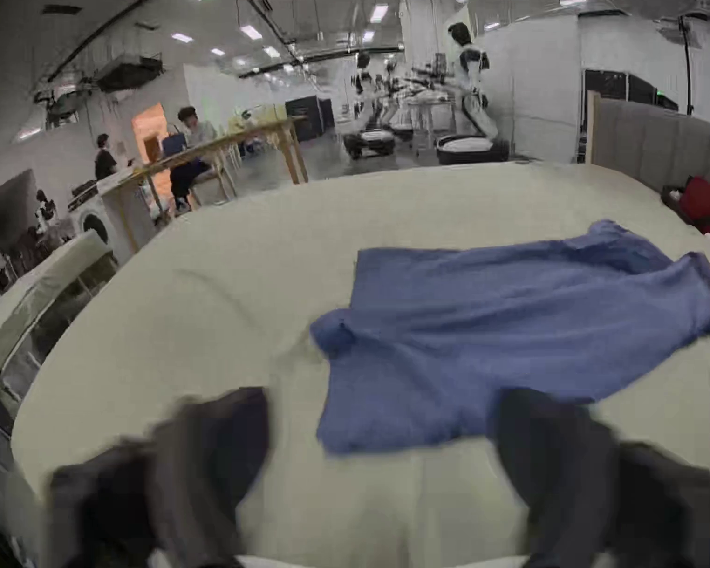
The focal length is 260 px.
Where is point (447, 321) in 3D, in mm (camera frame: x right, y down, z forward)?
(103, 43, 280)

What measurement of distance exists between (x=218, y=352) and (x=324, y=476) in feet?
0.711

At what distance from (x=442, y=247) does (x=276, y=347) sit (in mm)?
313

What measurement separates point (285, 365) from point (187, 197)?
113.05 inches

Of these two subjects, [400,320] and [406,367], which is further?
[400,320]

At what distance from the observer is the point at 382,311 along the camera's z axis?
32.0cm

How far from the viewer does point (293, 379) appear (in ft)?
0.895

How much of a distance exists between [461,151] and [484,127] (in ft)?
1.284

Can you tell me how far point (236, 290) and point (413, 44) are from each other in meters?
6.072

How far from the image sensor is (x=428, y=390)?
0.731ft

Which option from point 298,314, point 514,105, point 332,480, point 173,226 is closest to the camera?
point 332,480

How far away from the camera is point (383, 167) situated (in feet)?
9.531

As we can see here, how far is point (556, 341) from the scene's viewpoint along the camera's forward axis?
0.740ft

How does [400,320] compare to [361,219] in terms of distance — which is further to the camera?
[361,219]

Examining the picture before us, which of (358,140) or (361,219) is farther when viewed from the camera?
(358,140)

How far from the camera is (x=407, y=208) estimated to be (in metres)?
0.607

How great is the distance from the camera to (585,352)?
202 millimetres

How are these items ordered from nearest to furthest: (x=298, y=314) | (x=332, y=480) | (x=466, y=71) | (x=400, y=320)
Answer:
(x=332, y=480) < (x=400, y=320) < (x=298, y=314) < (x=466, y=71)

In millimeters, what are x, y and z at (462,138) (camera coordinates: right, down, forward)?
(1023, -1416, 2159)

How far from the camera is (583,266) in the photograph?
313 mm

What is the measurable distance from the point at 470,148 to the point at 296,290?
2352 millimetres

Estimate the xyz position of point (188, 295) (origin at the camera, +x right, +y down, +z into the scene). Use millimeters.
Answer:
(-325, 25, 455)

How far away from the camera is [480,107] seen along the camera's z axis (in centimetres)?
193.5
